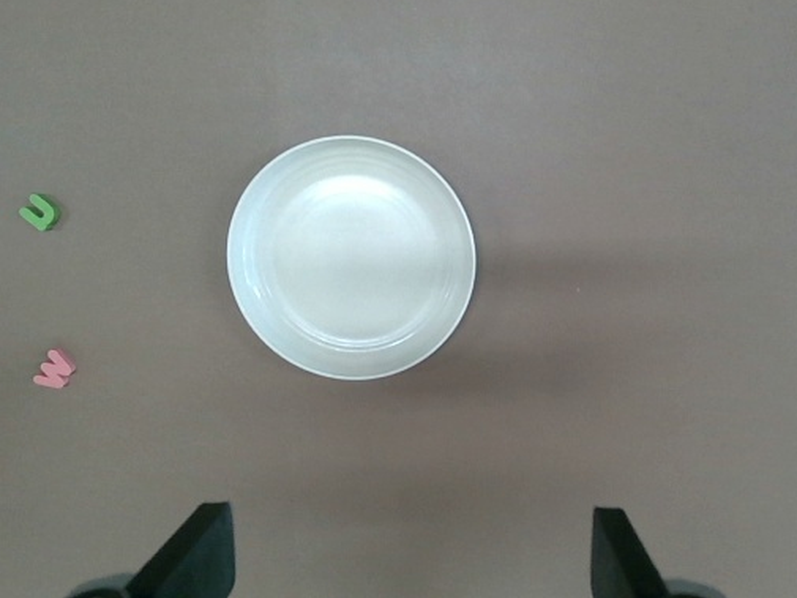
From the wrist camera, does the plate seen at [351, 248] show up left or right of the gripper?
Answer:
left
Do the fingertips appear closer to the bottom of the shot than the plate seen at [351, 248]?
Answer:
yes
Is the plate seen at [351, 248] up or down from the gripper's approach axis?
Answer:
up
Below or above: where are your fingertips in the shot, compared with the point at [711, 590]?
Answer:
above
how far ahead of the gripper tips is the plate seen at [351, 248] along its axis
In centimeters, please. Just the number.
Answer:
35.6
